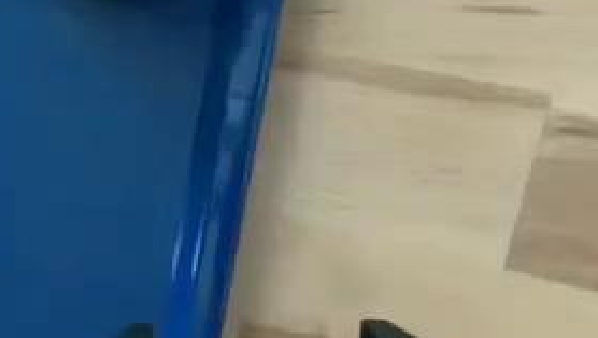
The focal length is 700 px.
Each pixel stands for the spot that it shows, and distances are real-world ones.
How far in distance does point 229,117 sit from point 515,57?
73mm

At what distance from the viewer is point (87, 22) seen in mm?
203

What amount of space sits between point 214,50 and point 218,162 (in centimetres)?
3.1

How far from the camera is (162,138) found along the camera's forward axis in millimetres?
201

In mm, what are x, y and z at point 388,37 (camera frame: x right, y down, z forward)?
(22, -33, 187)

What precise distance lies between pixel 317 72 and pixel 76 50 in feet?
0.238

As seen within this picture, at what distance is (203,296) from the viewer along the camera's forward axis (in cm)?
19.4

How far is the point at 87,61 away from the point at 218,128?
0.152 ft

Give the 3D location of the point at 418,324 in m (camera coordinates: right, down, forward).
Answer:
(0.031, 0.042, 0.191)

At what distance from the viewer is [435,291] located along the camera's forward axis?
18.9 cm

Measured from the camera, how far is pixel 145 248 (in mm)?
205

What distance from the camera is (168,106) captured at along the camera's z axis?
0.657ft

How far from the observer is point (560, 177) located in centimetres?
18.2

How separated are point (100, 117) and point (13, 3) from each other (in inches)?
1.76

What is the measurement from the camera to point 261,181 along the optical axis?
0.197 metres

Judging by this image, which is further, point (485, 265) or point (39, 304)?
point (39, 304)

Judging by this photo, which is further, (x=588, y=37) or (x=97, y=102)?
(x=97, y=102)

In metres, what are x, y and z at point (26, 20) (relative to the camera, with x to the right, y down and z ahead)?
(-0.083, -0.045, 0.207)

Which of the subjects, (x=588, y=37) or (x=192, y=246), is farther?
(x=192, y=246)

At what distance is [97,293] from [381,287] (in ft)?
0.284

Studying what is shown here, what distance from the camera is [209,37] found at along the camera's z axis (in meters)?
0.196
